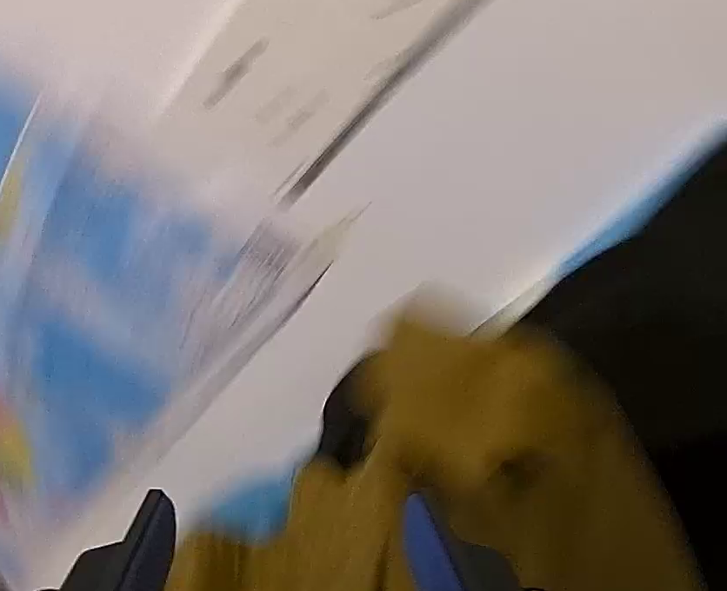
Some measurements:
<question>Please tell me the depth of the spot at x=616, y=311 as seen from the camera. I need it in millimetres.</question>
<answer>254</answer>
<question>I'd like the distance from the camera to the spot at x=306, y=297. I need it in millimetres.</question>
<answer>346</answer>
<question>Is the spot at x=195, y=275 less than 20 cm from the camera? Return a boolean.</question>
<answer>False</answer>
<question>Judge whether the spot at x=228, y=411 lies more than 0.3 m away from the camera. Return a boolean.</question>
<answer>True</answer>
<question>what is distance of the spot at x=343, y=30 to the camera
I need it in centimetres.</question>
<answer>25.1</answer>
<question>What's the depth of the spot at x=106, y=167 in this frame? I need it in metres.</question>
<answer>0.292</answer>
